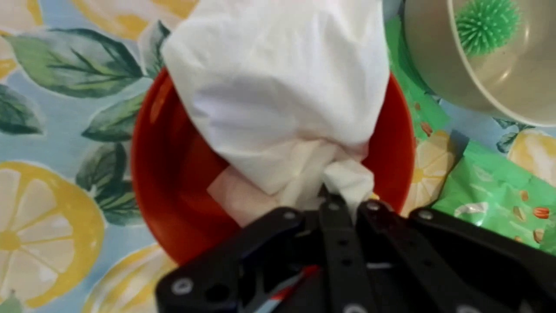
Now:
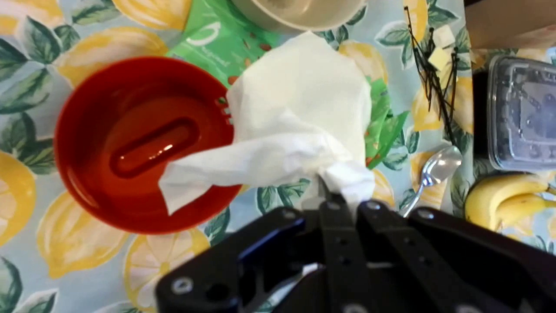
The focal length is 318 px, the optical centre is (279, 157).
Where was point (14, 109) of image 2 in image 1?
[109, 137]
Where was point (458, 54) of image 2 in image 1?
out of view
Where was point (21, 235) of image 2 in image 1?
[67, 297]
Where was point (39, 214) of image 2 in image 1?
[96, 275]
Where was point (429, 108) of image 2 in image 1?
out of view
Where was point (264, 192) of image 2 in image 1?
hidden
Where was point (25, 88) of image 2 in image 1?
[129, 111]
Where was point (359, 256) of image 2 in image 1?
on the gripper
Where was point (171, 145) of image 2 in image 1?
hidden
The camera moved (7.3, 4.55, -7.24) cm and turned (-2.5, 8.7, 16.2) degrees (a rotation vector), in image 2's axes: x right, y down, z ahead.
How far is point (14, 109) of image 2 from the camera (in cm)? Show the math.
In image 1: (109, 137)
Lens distortion: small
With the camera's turn undone = (109, 137) rotated by (2.5, -8.7, -16.2) degrees = (41, 181)
Parallax in y = 181 − 109 = 72 px
Pixels from centre = 181 − 157 = 24 px
Depth = (focal length × move down − pixels from centre × move ahead) ÷ parallax = (318 × 4.55 − 24 × (-7.24)) ÷ 72 = (1446.9 − (-173.76)) ÷ 72 = 1620.66 ÷ 72 = 22.5 cm
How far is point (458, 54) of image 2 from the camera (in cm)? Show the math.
In image 1: out of view, so can't triangulate
Estimated depth ≈ 42.6 cm
